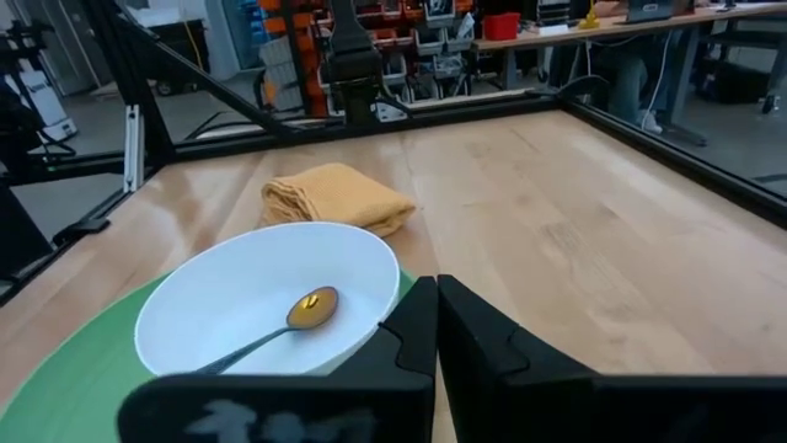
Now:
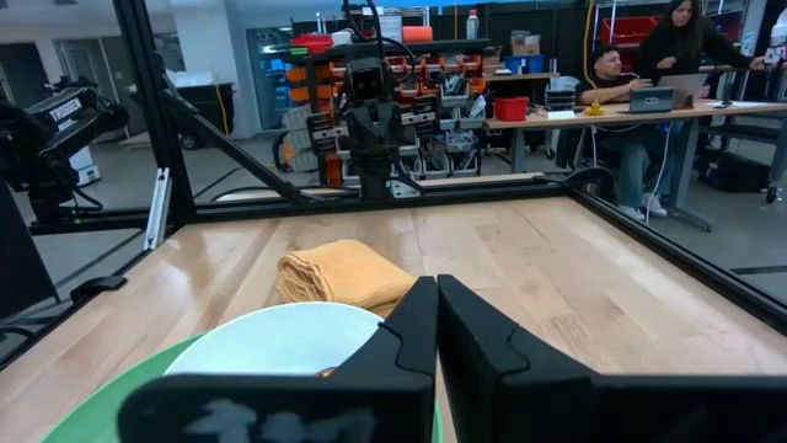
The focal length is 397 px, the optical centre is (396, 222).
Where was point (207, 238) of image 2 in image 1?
[189, 176]
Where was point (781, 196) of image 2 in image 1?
[778, 105]
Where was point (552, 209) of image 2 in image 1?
[545, 123]
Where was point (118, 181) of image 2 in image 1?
[96, 134]
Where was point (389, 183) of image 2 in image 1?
[374, 107]
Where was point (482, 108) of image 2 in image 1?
[470, 28]
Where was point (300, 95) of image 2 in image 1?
[276, 26]
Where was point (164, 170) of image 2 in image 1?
[133, 107]
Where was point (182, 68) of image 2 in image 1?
[145, 5]
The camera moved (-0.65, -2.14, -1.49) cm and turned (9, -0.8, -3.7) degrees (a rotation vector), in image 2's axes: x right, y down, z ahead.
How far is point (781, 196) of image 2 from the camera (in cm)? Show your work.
In image 1: (778, 105)
Lens distortion: small
Corrected for the turn = (778, 105) rotated by (-9, 0.8, 3.7) degrees = (782, 193)
Shift in y = 193 - 196 = -3 px, too small to triangulate
Estimated depth: about 292.2 cm
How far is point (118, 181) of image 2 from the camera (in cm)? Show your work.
In image 1: (96, 134)
Lens distortion: small
Corrected for the turn = (96, 134) rotated by (-9, 0.8, 3.7) degrees = (116, 180)
Shift in x = 116 - 118 = -2 px, too small to triangulate
Estimated depth: about 377.0 cm
